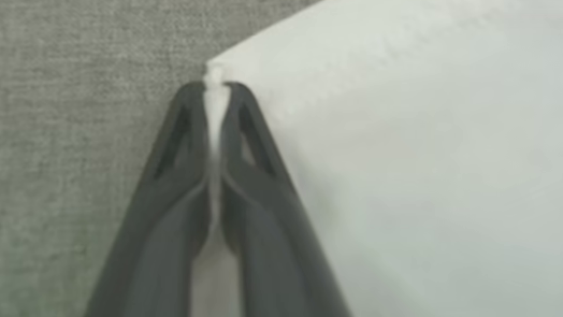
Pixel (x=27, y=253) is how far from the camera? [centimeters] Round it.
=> Approximately 9 cm.
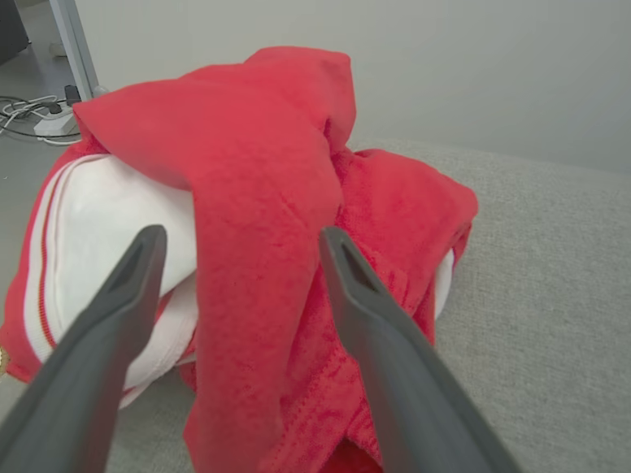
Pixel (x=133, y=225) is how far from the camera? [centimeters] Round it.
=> Approximately 15 cm.
